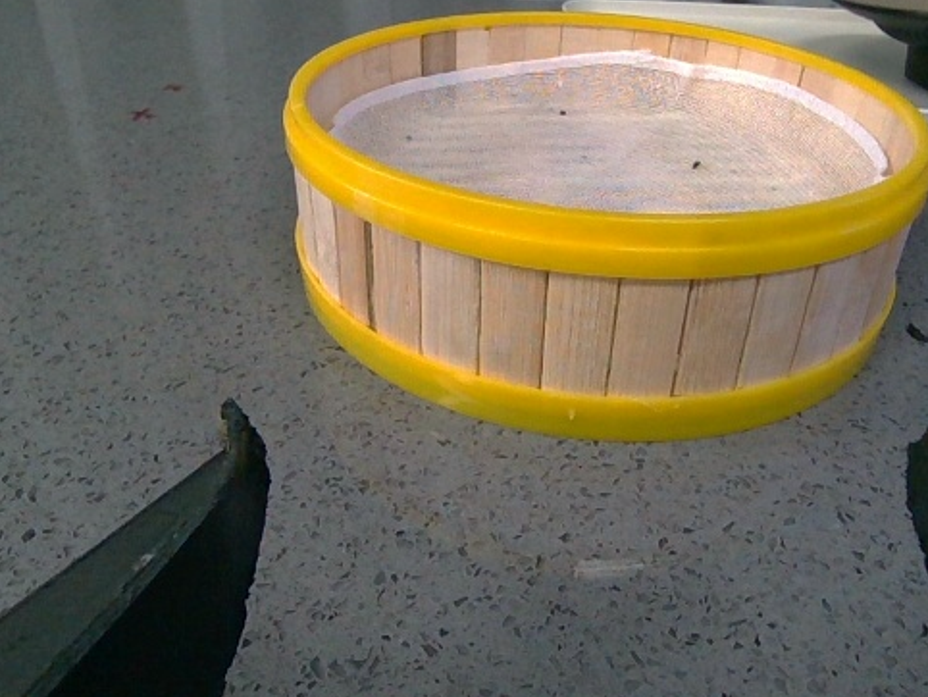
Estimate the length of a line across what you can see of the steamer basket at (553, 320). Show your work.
Actual size ≈ 17.7 cm
Edges: (298, 206), (901, 247)
Size in the image = √((901 - 298)² + (247 - 206)²) = 604 px
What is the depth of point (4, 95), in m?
0.426
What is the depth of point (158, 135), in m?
0.385
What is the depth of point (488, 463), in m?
0.202
